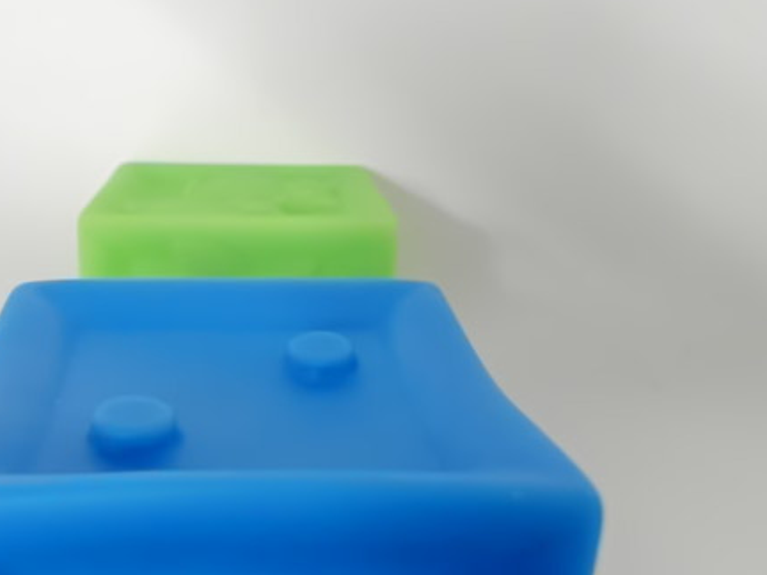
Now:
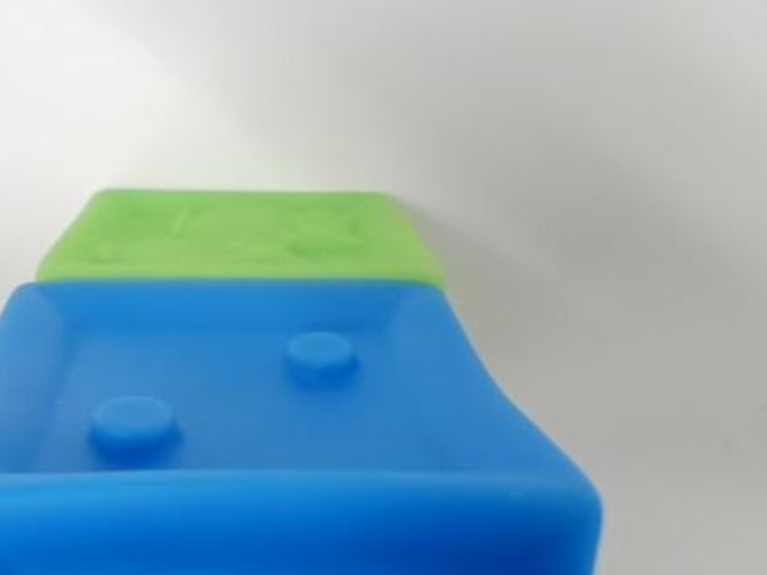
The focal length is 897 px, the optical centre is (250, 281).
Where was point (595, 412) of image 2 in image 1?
[539, 352]
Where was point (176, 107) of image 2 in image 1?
[186, 92]
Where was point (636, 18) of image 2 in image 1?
[568, 19]
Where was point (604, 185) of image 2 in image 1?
[544, 159]
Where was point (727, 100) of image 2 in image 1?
[645, 88]
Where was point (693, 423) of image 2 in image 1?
[622, 362]
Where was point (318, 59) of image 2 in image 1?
[305, 53]
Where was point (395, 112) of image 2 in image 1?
[368, 97]
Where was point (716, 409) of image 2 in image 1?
[641, 350]
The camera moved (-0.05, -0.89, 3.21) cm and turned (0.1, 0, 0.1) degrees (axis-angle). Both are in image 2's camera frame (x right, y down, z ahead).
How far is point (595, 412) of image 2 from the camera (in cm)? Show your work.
Same point in image 1: (539, 352)
Lens distortion: small
Corrected for the turn = (539, 352) rotated by (-0.1, 0, -0.1) degrees = (539, 353)
Parallax in y = 353 - 412 = -59 px
Pixels from centre = 353 - 281 = 72 px
Depth = (focal length * move down - pixels from centre * move ahead) / parallax = (897 * (-0.89) - 72 * 3.21) / (-59) = (-798.33 - 231.12) / (-59) = -1029.45 / (-59) = 17.4 cm
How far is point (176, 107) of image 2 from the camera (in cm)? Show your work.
Same point in image 1: (186, 92)
Lens distortion: small
Corrected for the turn = (186, 92) rotated by (-0.1, 0, -0.1) degrees = (186, 94)
Parallax in y = 94 - 107 = -13 px
Pixels from centre = 94 - 281 = -187 px
Depth = (focal length * move down - pixels from centre * move ahead) / parallax = (897 * (-0.89) - (-187) * 3.21) / (-13) = (-798.33 - (-600.27)) / (-13) = -198.06 / (-13) = 15.2 cm
